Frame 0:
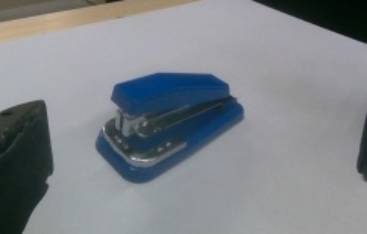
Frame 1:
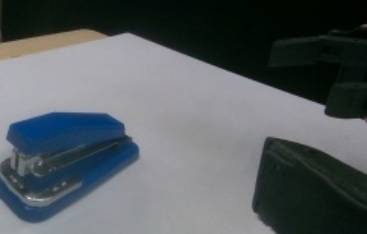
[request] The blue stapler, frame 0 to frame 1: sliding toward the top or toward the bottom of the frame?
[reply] Toward the bottom
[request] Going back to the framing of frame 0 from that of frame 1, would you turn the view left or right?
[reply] Left
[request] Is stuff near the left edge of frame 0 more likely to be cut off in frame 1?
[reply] Yes
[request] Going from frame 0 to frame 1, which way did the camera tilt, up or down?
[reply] Up
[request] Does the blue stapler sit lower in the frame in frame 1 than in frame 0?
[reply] Yes
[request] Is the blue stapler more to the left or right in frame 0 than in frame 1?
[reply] Right
